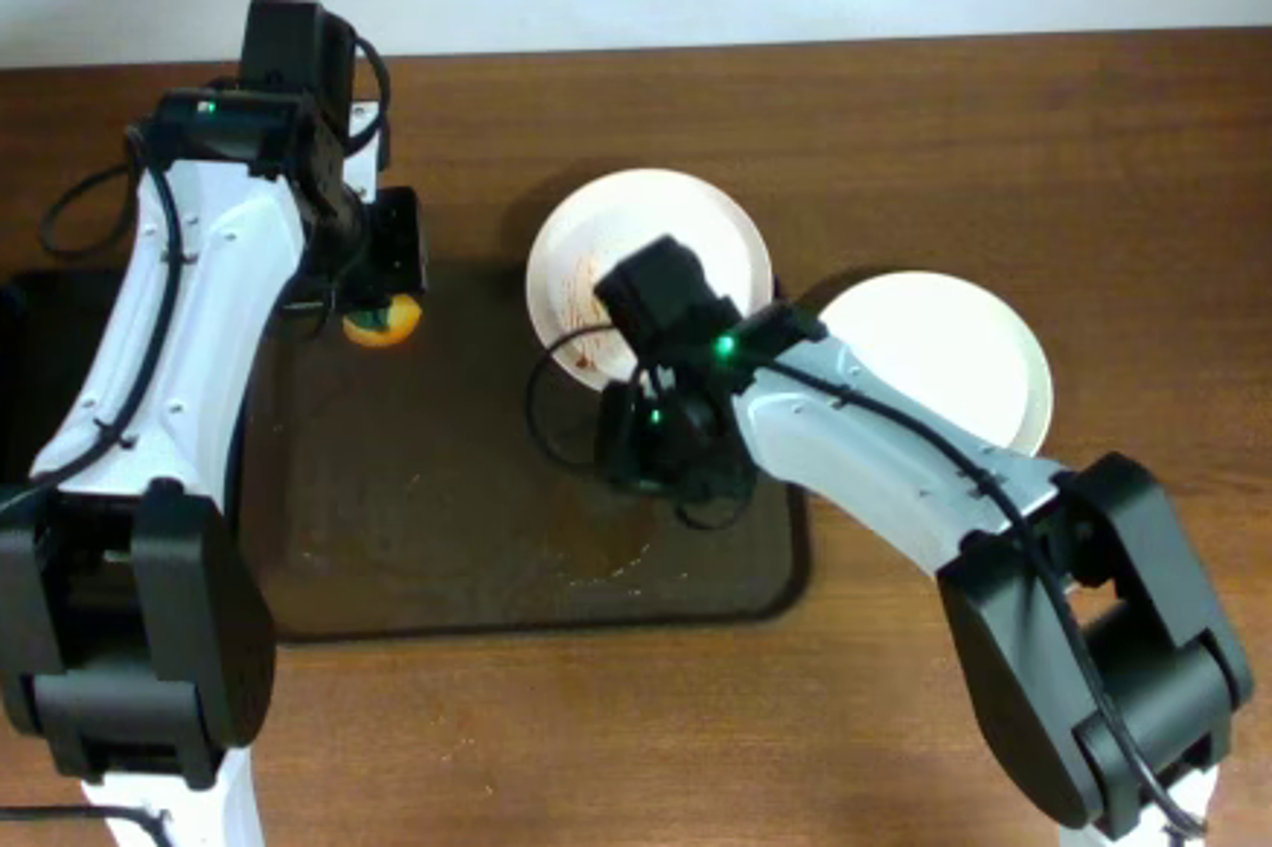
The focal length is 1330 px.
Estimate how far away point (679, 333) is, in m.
0.735
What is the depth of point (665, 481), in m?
0.842
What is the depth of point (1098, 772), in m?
0.507
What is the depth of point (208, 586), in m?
0.492
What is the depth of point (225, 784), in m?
0.564
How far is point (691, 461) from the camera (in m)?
0.802
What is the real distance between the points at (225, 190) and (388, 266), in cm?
20.6
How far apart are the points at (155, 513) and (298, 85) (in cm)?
28.2
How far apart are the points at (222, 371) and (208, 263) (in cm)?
4.9
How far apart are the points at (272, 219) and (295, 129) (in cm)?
5.0
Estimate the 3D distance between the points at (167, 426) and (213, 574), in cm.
6.3
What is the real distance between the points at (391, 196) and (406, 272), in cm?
4.8
